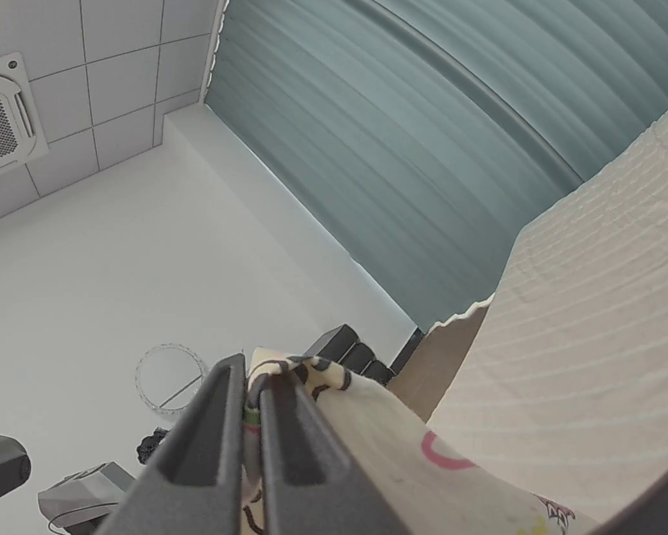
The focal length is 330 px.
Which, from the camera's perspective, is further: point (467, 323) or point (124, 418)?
point (467, 323)

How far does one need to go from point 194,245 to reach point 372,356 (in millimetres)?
1673

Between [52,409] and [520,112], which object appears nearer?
[520,112]

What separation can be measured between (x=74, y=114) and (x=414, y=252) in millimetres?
2703

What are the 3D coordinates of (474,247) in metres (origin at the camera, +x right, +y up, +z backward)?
(0.890, 0.097, -2.122)

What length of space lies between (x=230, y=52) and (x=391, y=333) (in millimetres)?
2640

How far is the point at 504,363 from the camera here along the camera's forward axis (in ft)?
3.191

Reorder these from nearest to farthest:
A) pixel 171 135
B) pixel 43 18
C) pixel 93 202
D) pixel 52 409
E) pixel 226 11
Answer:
pixel 43 18 → pixel 52 409 → pixel 226 11 → pixel 93 202 → pixel 171 135

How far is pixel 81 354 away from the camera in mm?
1964

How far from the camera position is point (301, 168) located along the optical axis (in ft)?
8.572

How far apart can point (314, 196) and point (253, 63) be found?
1.183m

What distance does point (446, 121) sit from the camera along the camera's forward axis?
1.729 m

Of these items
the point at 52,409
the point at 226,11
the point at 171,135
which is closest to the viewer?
the point at 52,409

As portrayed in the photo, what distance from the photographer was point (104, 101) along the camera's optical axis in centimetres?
185.0

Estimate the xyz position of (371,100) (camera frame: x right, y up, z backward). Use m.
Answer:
(0.267, 0.991, -1.893)

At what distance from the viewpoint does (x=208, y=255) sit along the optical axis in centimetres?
265.3

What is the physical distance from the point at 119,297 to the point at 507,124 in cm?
277.2

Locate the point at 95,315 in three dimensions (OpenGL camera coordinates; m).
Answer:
(-1.725, -0.444, -2.090)

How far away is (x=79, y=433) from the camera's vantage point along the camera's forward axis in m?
1.805

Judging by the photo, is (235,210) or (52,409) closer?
(52,409)

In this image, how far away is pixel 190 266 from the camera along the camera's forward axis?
2.557 meters

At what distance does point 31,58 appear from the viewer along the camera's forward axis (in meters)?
1.124

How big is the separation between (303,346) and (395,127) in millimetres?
1734
